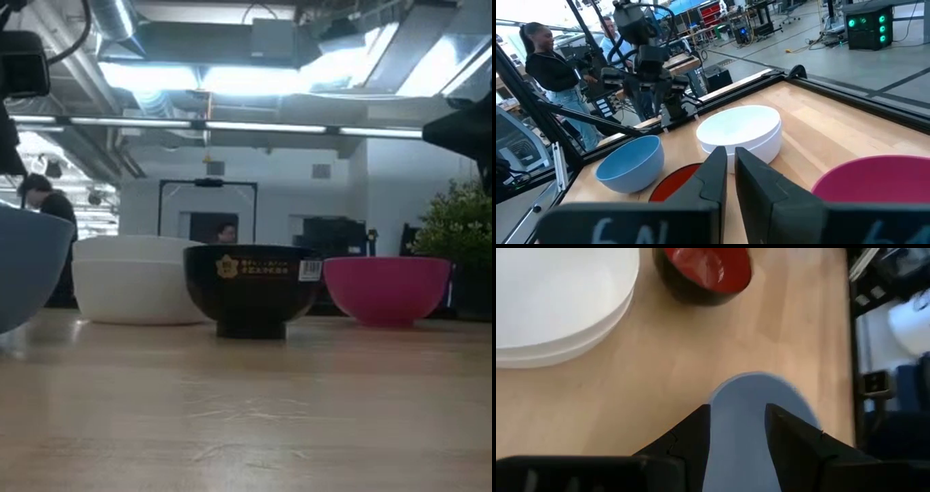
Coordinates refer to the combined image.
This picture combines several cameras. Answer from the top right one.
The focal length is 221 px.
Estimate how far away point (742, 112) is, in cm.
48.2
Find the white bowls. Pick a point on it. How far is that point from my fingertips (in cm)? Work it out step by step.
Where the fingertips would meet: at (733, 158), depth ≈ 10.9 cm
White bowls: at (740, 132), depth ≈ 47.5 cm
Ahead = object depth - fingertip depth = 47.5 - 10.9 = 36.6 cm
Right of the fingertips ≈ 5.1 cm
Down from the fingertips ≈ 0.7 cm
Straight-line distance = √(ahead² + right² + down²) = √(36.6² + 5.1² + 0.7²) = 37.0 cm
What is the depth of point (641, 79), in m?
0.464
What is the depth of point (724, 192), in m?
0.071
